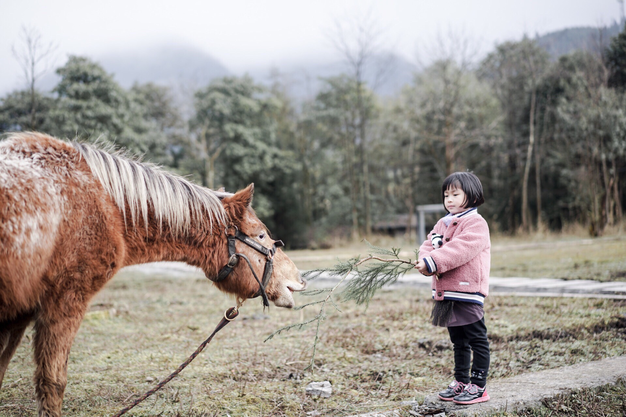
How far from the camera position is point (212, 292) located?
8.82m

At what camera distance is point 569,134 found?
21.1m

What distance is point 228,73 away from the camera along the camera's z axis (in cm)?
2917

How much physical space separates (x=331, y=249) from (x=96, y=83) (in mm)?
14876

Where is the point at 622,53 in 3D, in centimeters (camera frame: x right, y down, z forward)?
(1427, -715, 1888)

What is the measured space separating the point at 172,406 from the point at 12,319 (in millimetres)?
1205

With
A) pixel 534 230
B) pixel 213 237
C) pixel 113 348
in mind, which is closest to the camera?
pixel 213 237

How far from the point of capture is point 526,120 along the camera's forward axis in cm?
2445

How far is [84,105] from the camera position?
65.6 ft

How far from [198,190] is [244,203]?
326 millimetres

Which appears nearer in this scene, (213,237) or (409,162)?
(213,237)

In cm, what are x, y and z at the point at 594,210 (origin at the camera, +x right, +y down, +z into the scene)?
(1137, 9, 1650)

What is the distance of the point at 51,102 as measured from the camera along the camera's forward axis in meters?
20.1

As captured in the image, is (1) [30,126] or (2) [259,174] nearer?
(1) [30,126]

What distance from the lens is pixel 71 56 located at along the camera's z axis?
814 inches

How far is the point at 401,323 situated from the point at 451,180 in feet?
9.74

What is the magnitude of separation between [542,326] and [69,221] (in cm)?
480

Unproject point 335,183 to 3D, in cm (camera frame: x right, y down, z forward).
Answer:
(160, -178, 2886)

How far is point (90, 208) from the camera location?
7.66 feet

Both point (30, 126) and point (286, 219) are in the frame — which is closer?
point (30, 126)

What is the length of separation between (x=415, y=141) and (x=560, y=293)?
22803 millimetres

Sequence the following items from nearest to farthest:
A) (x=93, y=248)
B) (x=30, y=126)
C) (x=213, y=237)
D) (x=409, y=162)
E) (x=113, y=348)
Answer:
(x=93, y=248) < (x=213, y=237) < (x=113, y=348) < (x=30, y=126) < (x=409, y=162)

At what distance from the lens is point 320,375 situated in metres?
3.61
